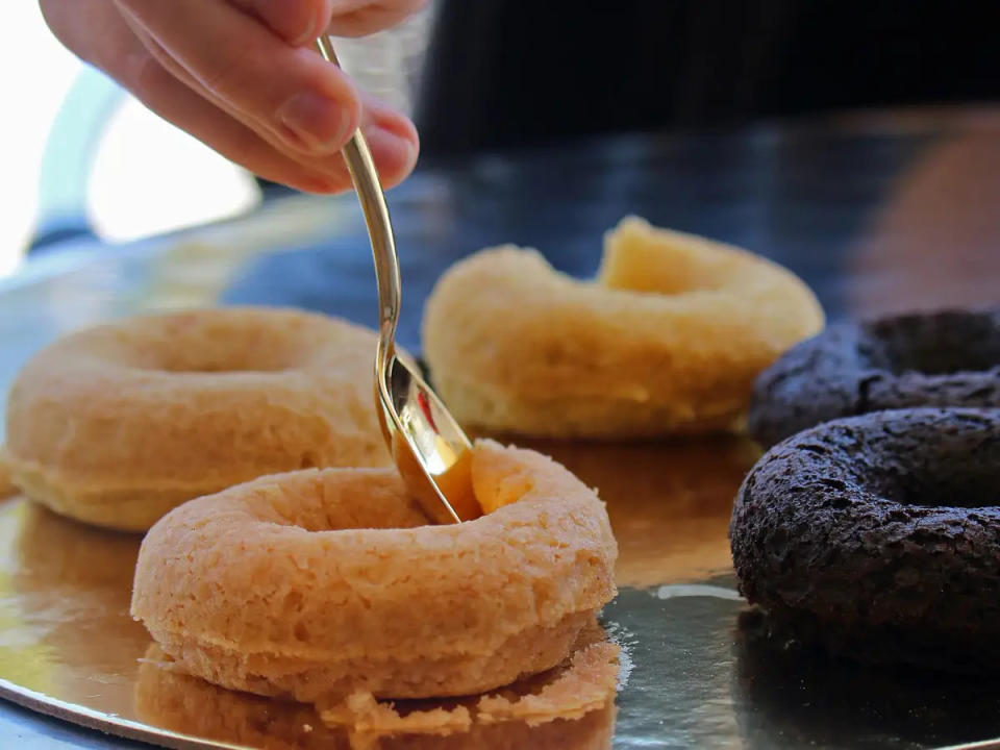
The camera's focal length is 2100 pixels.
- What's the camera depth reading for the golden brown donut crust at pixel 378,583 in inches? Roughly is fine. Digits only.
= 13
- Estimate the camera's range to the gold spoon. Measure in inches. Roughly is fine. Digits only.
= 15
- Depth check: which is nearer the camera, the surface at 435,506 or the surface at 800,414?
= surface at 435,506
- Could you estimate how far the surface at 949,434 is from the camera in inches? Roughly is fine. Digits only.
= 15
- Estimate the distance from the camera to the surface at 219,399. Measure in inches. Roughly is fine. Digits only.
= 16
